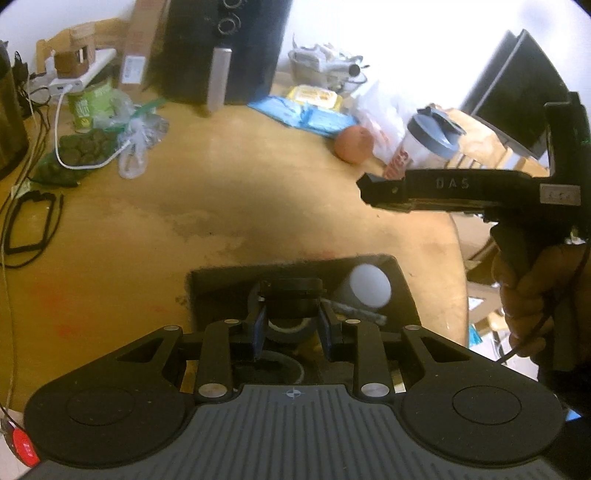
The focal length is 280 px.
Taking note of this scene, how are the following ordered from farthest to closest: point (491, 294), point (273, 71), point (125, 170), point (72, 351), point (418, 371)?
point (491, 294) → point (273, 71) → point (125, 170) → point (72, 351) → point (418, 371)

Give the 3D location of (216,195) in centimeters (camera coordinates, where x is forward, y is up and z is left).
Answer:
(39.2, 7.5, 11.2)

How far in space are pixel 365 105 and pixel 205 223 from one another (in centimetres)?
43.4

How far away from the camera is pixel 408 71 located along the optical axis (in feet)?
2.780

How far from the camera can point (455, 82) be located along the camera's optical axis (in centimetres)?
88.6

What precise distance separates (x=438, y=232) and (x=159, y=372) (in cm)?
54.6

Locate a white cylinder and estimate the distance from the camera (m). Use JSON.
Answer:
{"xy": [368, 290], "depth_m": 0.288}

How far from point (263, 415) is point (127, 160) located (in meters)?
0.450

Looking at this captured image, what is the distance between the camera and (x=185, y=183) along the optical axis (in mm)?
389

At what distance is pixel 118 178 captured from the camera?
0.358 meters

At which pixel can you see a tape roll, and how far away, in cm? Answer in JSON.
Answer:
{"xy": [288, 331], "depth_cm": 24.4}

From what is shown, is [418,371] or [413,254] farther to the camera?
[413,254]

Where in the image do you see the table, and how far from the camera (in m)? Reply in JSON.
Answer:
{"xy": [222, 185], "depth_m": 0.406}

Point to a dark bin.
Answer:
(207,292)

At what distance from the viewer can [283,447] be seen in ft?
0.142

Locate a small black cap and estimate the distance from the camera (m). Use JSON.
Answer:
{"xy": [290, 295], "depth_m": 0.140}

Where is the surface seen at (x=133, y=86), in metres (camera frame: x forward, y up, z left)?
(0.407, 0.316, 0.315)

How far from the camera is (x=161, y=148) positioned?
0.416 metres

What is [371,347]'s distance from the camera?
3.22 inches

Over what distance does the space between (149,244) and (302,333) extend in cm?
22.2

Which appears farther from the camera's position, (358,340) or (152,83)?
(152,83)

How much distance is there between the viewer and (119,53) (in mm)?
354
